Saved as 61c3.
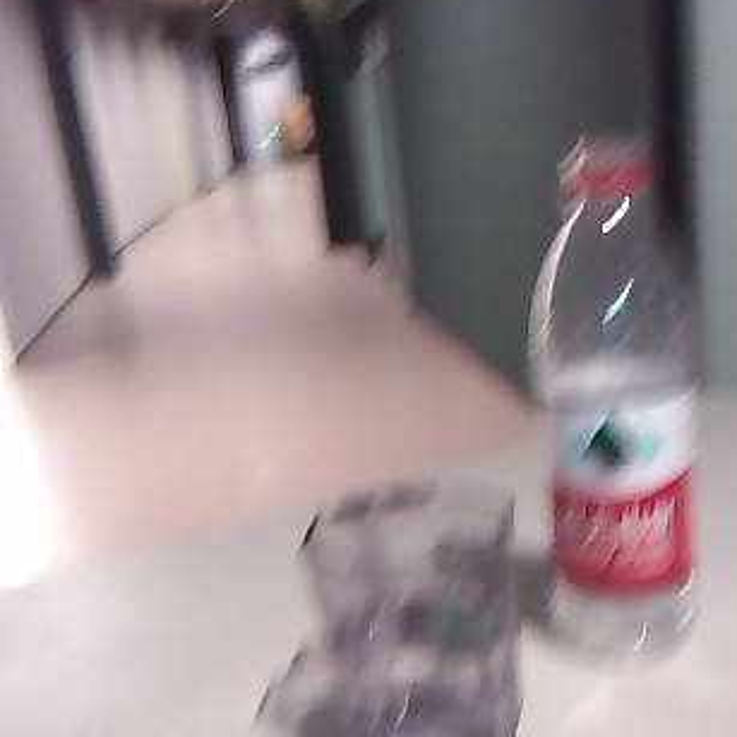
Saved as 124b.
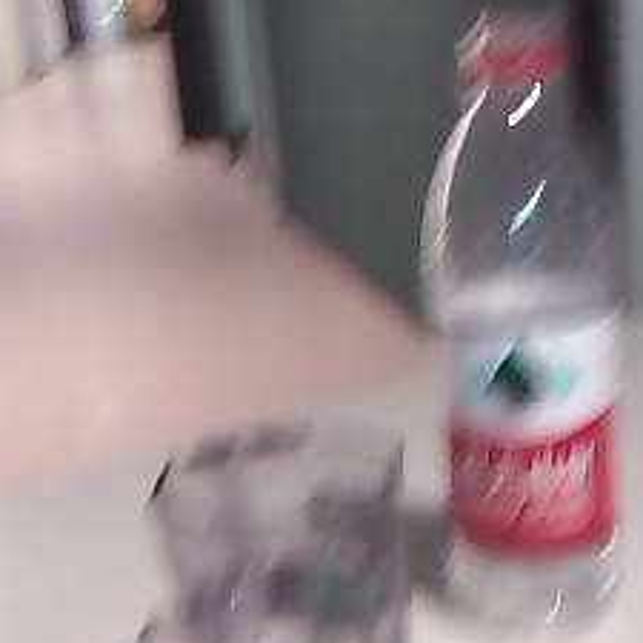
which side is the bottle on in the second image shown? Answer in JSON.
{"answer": "right"}
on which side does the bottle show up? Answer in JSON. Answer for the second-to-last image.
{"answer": "right"}
